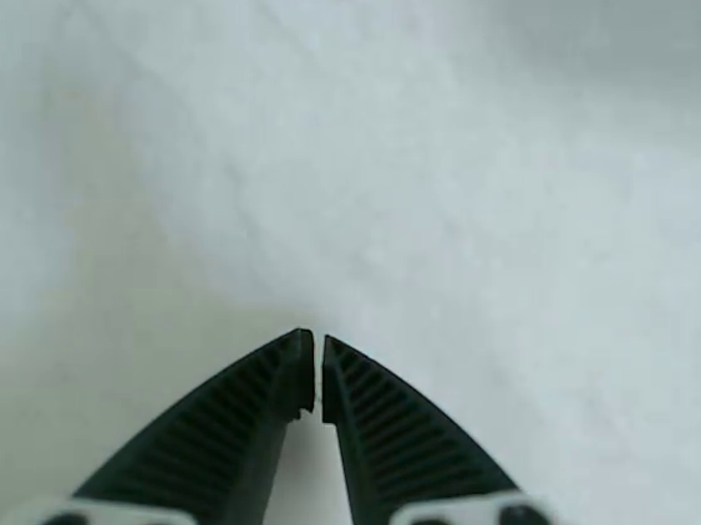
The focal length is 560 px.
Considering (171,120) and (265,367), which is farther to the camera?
(171,120)

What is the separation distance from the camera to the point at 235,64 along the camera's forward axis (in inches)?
5.81

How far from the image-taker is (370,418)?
0.333 feet

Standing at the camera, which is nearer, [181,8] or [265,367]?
[265,367]

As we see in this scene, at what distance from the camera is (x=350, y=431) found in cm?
9.9

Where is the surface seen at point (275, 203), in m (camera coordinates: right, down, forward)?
(-0.019, -0.015, 0.142)

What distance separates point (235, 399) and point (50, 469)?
6.7 centimetres

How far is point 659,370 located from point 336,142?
3.68 inches

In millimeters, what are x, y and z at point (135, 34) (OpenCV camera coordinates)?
(-57, -61, 151)

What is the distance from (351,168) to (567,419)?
0.258 feet

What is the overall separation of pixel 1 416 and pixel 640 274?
16.0 cm

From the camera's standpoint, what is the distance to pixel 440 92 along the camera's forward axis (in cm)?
14.3

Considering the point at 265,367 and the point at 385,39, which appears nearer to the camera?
the point at 265,367

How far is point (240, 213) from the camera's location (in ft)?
0.468

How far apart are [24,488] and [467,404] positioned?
0.110 metres

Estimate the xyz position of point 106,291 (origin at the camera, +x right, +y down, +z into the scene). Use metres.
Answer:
(-0.062, 0.007, 0.143)

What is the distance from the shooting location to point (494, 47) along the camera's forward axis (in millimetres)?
143

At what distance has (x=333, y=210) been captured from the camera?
0.141 m

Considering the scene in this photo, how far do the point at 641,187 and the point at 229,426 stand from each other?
108 millimetres

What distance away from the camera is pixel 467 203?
138 mm

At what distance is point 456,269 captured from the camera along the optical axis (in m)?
0.136
